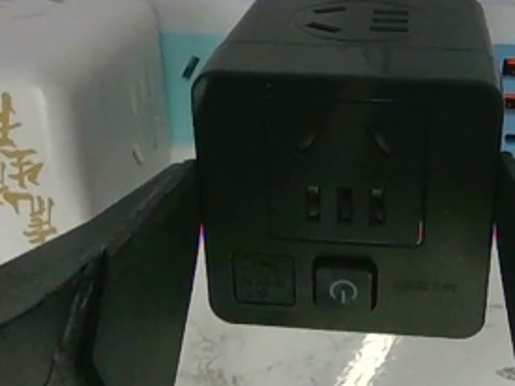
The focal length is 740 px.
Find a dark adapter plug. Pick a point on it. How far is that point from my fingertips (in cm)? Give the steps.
Where the fingertips would meet: at (345, 179), depth ≈ 14.9 cm
Dark adapter plug: at (349, 107), depth ≈ 13.4 cm
Ahead = object depth - fingertip depth = 13.4 - 14.9 = -1.5 cm
Right of the fingertips ≈ 0.1 cm
Down from the fingertips ≈ -1.5 cm
Total distance = √(ahead² + right² + down²) = √((-1.5)² + 0.1² + (-1.5)²) = 2.1 cm
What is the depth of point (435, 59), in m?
0.14
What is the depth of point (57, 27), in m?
0.16
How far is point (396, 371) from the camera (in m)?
0.28
